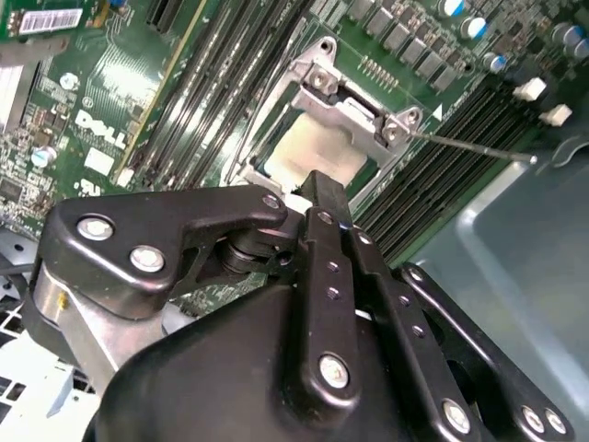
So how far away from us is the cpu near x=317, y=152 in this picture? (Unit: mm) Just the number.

186

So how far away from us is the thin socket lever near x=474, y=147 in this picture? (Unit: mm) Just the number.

189

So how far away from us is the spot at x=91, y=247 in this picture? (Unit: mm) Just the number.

65

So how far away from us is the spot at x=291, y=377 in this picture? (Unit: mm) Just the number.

62

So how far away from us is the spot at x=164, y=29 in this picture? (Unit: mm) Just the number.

157

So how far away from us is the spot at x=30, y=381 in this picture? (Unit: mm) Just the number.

224

